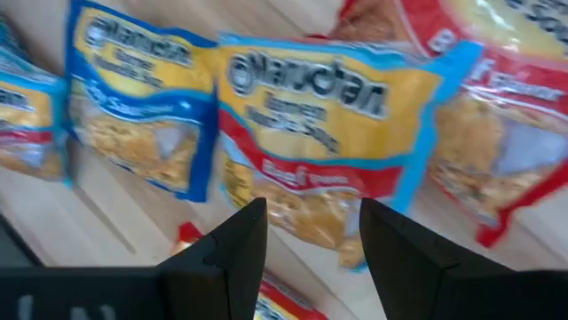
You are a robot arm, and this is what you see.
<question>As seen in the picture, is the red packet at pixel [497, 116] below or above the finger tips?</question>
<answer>above</answer>
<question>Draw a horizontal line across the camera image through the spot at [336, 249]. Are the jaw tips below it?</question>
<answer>no</answer>
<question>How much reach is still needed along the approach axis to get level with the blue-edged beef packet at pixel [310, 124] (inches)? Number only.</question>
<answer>1.3</answer>
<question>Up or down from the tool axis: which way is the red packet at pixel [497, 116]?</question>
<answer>up</answer>
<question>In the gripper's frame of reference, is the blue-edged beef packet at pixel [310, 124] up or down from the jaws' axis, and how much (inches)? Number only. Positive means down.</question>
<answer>-1.0</answer>
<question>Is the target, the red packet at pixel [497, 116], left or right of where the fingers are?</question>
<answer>right</answer>
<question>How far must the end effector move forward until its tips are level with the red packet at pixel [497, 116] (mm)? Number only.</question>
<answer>16</answer>
